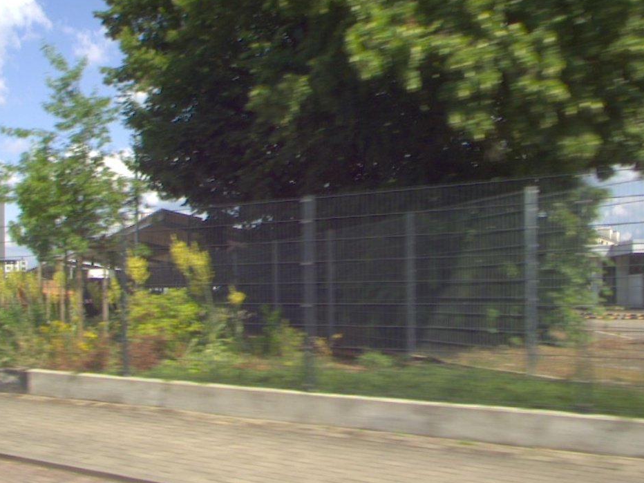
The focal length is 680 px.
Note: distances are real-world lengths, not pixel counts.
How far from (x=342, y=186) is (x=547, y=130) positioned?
6.20 metres

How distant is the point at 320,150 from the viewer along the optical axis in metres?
14.8

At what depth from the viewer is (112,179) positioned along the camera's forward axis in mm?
12957

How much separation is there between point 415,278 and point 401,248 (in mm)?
788

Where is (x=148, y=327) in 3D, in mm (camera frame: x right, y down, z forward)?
(-2746, 1301, 10489)

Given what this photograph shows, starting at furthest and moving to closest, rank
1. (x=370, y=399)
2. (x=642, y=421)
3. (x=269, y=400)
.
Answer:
(x=269, y=400) > (x=370, y=399) > (x=642, y=421)

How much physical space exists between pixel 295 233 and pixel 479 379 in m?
10.3

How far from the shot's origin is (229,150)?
16767mm

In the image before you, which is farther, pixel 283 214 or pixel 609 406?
pixel 283 214

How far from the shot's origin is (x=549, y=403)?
6030mm

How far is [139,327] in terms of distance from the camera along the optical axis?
10.6m

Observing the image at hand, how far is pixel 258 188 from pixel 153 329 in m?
5.93

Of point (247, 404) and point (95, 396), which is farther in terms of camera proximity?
point (95, 396)

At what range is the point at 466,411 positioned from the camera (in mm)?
5801

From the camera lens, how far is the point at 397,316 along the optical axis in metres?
11.3

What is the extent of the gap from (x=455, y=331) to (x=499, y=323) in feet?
3.73

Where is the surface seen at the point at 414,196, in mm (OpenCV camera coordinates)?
(1565, -724, 11744)

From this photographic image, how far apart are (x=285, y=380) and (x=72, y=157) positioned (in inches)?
293

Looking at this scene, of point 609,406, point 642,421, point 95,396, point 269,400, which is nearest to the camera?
point 642,421

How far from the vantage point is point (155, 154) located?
19.0m

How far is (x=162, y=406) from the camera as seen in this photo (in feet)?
24.3

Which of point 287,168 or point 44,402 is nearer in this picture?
point 44,402

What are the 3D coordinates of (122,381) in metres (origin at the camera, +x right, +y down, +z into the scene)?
(-2.34, 1.57, 7.72)
